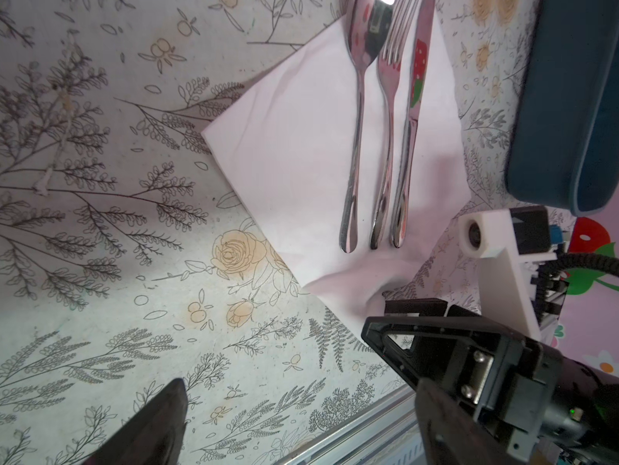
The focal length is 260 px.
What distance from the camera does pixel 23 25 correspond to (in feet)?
0.32

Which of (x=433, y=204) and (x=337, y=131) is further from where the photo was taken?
(x=433, y=204)

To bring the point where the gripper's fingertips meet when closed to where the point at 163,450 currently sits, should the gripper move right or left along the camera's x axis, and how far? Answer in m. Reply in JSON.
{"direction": "left", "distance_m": 0.041}

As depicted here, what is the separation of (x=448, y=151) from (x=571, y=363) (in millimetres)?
177

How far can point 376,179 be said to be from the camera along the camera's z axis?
8.20 inches

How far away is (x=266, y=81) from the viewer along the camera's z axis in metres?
0.15

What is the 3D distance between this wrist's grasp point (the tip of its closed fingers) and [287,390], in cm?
13.0

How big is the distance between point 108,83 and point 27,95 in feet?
0.09

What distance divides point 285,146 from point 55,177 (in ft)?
0.36

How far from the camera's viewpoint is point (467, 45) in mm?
236

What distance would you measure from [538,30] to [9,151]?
1.412 feet

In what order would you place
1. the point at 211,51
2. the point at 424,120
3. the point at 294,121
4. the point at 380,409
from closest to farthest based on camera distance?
the point at 211,51 → the point at 294,121 → the point at 424,120 → the point at 380,409

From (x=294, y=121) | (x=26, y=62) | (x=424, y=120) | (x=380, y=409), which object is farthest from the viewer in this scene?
(x=380, y=409)

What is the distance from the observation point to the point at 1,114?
9.8cm

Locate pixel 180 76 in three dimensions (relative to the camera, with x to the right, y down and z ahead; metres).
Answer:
(-0.063, -0.070, 0.127)

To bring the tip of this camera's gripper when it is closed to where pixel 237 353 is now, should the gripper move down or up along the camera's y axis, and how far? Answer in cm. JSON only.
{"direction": "down", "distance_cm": 2.3}

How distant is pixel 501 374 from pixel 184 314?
0.616ft

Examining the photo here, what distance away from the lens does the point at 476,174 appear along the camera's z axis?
286mm

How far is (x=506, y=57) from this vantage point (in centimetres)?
27.0

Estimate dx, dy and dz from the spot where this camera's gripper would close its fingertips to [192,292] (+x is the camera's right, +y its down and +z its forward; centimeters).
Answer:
(-6.5, -2.2, 5.7)

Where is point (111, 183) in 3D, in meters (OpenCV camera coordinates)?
(-0.093, -0.021, 0.120)

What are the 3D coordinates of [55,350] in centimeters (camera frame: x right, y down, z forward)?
(-12.3, 5.3, 11.9)

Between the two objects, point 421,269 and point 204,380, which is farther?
point 421,269

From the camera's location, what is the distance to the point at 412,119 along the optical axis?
0.22m

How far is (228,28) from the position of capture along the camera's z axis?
5.28 inches

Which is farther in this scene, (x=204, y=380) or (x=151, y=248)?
(x=204, y=380)

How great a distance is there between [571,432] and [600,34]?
0.30 metres
